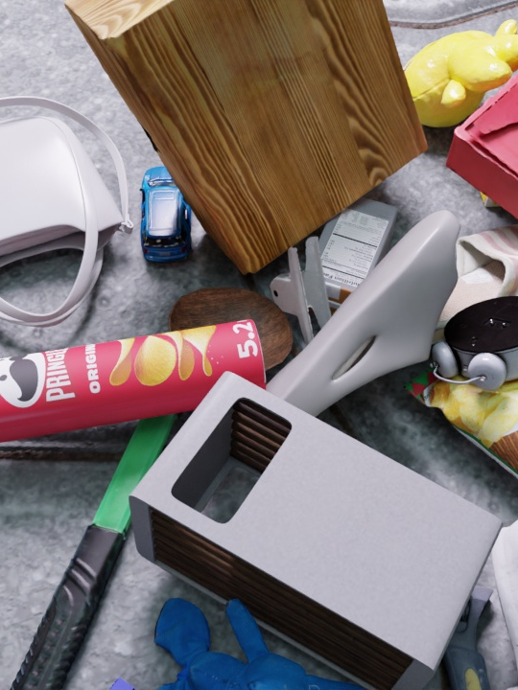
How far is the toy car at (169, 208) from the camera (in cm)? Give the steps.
Endpoints: (163, 166), (161, 263)
Physical span: about 9.7 cm
Span in the image = sqrt((163 - 161)^2 + (263 - 166)^2) = 97 px
Focal length: about 880 px
Depth = focal length * physical span / span in the image = 880 * 9.7 / 97 = 88.0 cm
